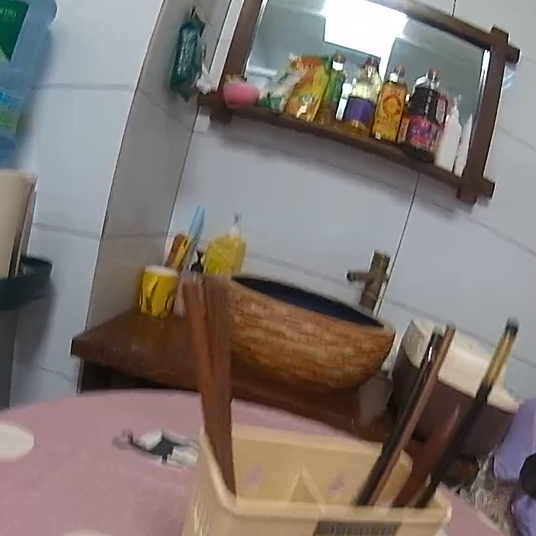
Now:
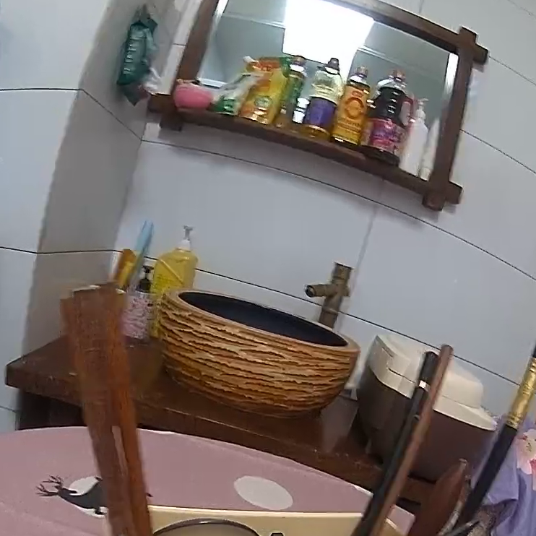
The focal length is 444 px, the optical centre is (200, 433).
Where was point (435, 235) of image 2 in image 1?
[468, 227]
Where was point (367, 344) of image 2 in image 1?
[402, 328]
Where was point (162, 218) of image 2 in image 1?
[212, 205]
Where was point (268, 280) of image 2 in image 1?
[311, 265]
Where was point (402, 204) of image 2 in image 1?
[437, 197]
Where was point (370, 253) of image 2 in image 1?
[407, 243]
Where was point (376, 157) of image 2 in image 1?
[413, 153]
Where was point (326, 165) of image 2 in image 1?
[366, 158]
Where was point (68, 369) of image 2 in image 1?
[130, 343]
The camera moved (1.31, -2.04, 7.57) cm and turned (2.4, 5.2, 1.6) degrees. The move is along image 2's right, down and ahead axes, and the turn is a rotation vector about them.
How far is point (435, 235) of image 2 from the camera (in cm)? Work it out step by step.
In image 1: (468, 227)
Lens distortion: too large to triangulate
Depth by eye ≈ 90.7 cm
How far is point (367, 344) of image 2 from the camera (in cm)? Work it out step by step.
In image 1: (402, 328)
Lens distortion: too large to triangulate
Depth by eye ≈ 104.0 cm
